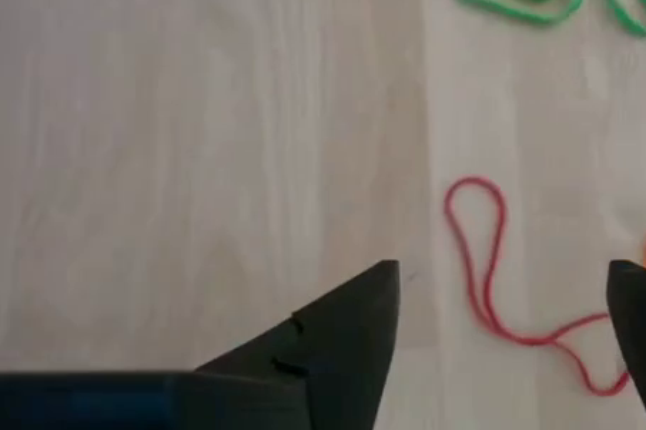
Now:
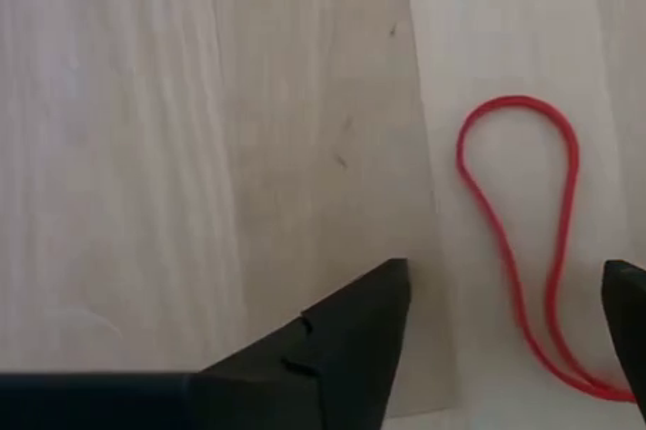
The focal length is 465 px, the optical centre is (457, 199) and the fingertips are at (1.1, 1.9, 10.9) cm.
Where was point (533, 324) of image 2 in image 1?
[478, 300]
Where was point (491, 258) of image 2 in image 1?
[459, 263]
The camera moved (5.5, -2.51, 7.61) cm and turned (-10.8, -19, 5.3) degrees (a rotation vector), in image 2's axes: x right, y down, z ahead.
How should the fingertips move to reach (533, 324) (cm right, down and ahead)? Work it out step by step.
Same point in image 1: (478, 300)
Lens distortion: small
With the camera's turn undone = (478, 300) rotated by (10.8, 19, -5.3) degrees = (645, 204)
Parallax in y = 204 - 324 = -120 px
Pixels from centre = 204 - 199 = 5 px
Depth = (focal length · move down - pixels from centre · move ahead) / parallax = (465 · (-2.51) - 5 · 7.61) / (-120) = (-1167.15 - 38.05) / (-120) = -1205.2 / (-120) = 10.0 cm
Right of the camera = (x - centre x) · depth / focal length = (533 - 457) · 10.0 / 465 = 1.6 cm
Down from the camera = (y - centre y) · depth / focal length = (324 - 199) · 10.0 / 465 = 2.7 cm
From the fingertips = (right, down, depth) - fingertips = (1.6, 2.7, 10.0) - (1.1, 1.9, 10.9) = (0.5, 0.8, -0.9) cm
Is that point where the fingertips would close? yes
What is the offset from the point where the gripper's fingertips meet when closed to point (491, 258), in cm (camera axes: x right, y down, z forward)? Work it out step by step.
Same point in image 1: (459, 263)
Lens distortion: small
With the camera's turn undone = (459, 263) rotated by (10.8, 19, -5.3) degrees = (621, 167)
Parallax in x = 621 - 491 = 130 px
Pixels from centre = 621 - 457 = 164 px
Depth = (focal length · move right - pixels from centre · move ahead) / parallax = (465 · 5.5 - 164 · 7.61) / 130 = (2557.5 - 1248.04) / 130 = 1309.46 / 130 = 10.1 cm
Right of the camera = (x - centre x) · depth / focal length = (491 - 457) · 10.1 / 465 = 0.7 cm
Down from the camera = (y - centre y) · depth / focal length = (258 - 199) · 10.1 / 465 = 1.3 cm
From the fingertips = (right, down, depth) - fingertips = (0.7, 1.3, 10.1) - (1.1, 1.9, 10.9) = (-0.4, -0.6, -0.8) cm
Is that point where the fingertips would close? yes
